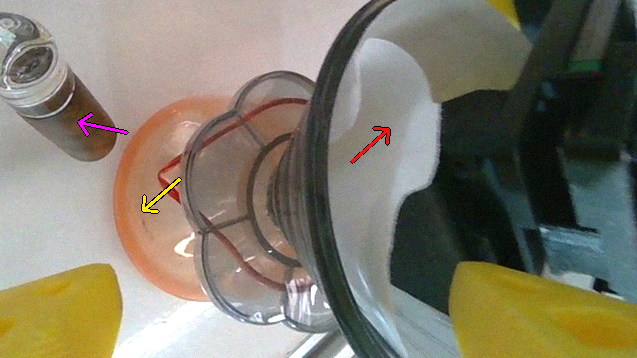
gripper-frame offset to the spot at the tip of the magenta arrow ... 2.6 inches to the left / 0.2 inches up / 2.5 inches forward
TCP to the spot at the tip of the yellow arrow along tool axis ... 4.5 inches
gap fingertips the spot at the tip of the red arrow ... 1.8 inches
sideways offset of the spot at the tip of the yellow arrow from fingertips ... 2.7 inches to the left
